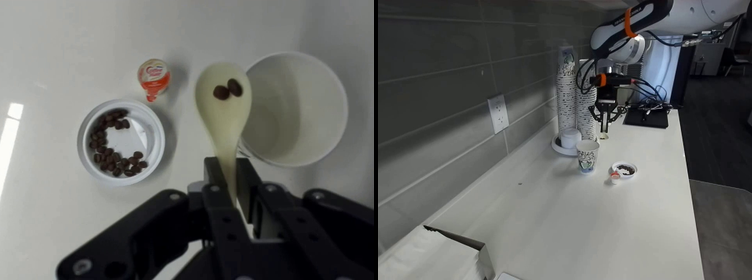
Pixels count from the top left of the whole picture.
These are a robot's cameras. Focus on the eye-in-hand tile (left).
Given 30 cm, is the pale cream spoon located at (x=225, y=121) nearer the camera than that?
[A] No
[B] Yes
B
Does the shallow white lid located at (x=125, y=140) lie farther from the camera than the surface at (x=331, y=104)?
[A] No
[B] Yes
B
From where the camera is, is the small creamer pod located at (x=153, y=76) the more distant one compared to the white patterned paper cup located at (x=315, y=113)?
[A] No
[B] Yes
B
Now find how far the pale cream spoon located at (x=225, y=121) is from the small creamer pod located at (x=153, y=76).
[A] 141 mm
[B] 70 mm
A
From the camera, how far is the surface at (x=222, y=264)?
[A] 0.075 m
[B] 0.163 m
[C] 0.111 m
A
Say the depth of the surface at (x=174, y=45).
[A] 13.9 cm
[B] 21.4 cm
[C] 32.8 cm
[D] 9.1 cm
C
